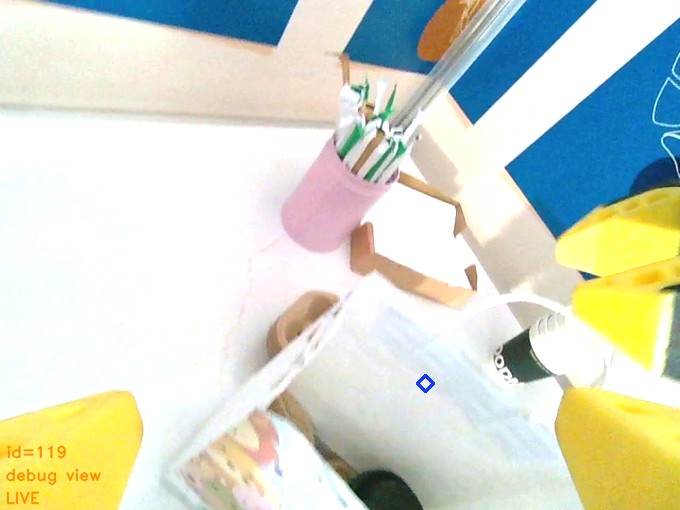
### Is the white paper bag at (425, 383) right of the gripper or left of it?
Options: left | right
right

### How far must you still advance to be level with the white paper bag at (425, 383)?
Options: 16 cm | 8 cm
16 cm

